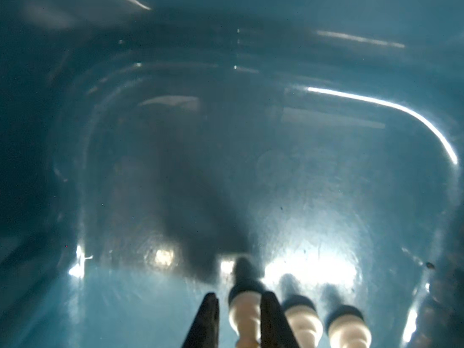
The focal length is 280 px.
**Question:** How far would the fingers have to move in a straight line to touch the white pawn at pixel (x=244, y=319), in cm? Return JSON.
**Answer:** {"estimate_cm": 0.7}

